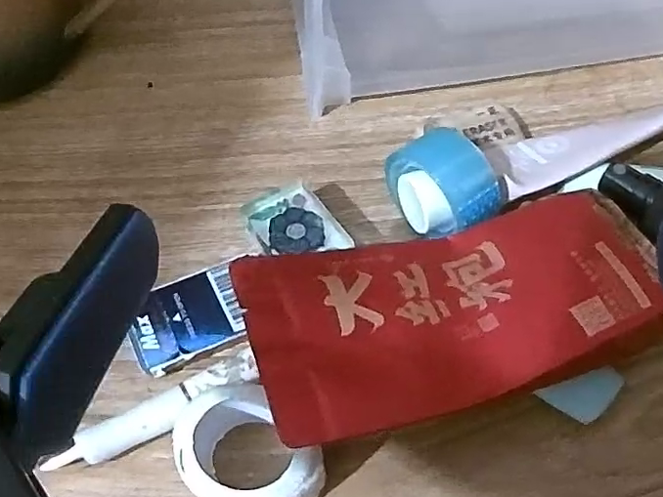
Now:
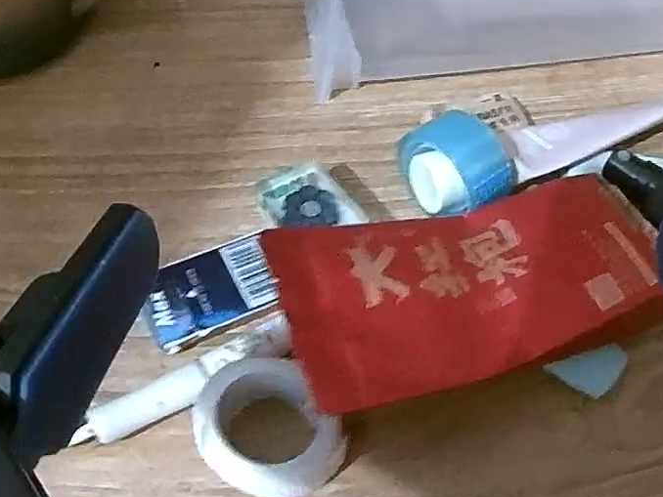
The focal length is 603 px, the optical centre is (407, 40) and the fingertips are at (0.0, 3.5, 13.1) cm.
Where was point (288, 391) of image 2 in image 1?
[265, 419]
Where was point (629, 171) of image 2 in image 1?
[626, 185]
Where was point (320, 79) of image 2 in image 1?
[311, 97]
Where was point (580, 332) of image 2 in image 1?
[569, 357]
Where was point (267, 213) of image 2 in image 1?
[253, 236]
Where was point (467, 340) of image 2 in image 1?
[447, 368]
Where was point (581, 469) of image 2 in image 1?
[571, 496]
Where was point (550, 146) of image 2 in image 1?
[544, 161]
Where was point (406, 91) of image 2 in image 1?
[399, 105]
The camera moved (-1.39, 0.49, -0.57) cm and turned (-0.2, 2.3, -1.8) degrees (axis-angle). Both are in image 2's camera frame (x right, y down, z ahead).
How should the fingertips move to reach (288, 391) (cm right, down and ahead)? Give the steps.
Match in image 1: (265, 419)
Lens distortion: too large to triangulate
Depth ~ 14.6 cm
Right of the camera ~ -3.3 cm
Down from the camera ~ 9.9 cm
From the fingertips = (right, down, depth) - fingertips = (-3.3, 9.9, 14.6) - (0.0, 3.5, 13.1) = (-3.3, 6.4, 1.5) cm
Would the fingertips close on that exact spot? no
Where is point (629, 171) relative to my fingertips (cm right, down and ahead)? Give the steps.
Match in image 1: (626, 185)
Lens distortion: noticeable, but triangulation still works here
Corrected for the turn = (626, 185) rotated by (0.2, -2.3, 1.8) degrees = (594, 187)
Parallax in x = 594 - 629 = -35 px
Pixels from centre = 594 - 407 = 187 px
Depth = (focal length * move right - pixels from centre * move ahead) / parallax = (603 * (-1.39) - 187 * (-0.57)) / (-35) = (-838.17 - (-106.59)) / (-35) = -731.58 / (-35) = 20.9 cm
Right of the camera ~ 8.2 cm
Down from the camera ~ 4.9 cm
From the fingertips = (right, down, depth) - fingertips = (8.2, 4.9, 20.9) - (0.0, 3.5, 13.1) = (8.2, 1.4, 7.8) cm
Would the fingertips close on that exact spot? no
